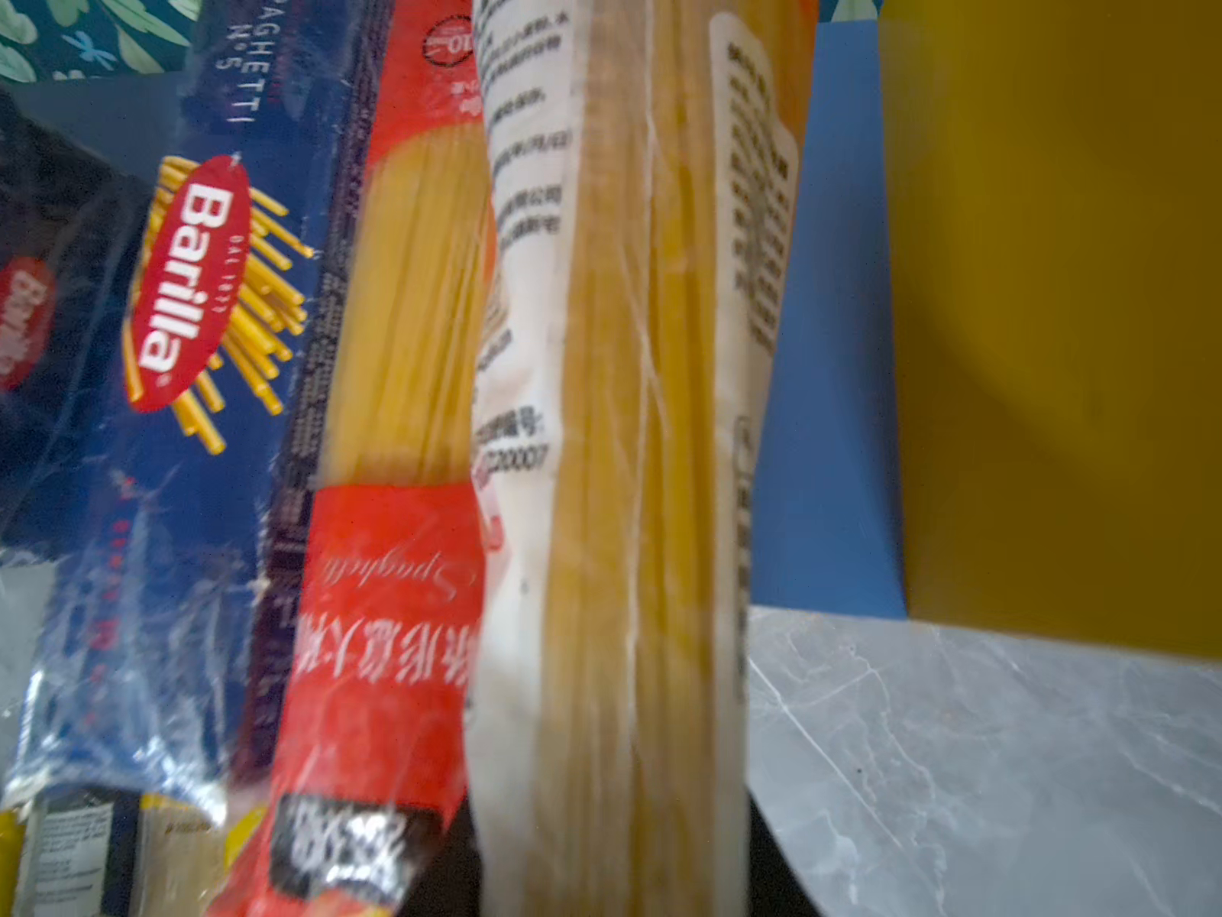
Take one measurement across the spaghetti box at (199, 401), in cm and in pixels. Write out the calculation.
Actual size: about 6.0 cm
Edges: (109, 381), (321, 429)
Size in pixels = sqrt((321 - 109)^2 + (429 - 381)^2) = 217 px
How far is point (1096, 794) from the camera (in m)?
0.241
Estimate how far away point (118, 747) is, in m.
0.122
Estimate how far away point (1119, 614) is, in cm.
7.5
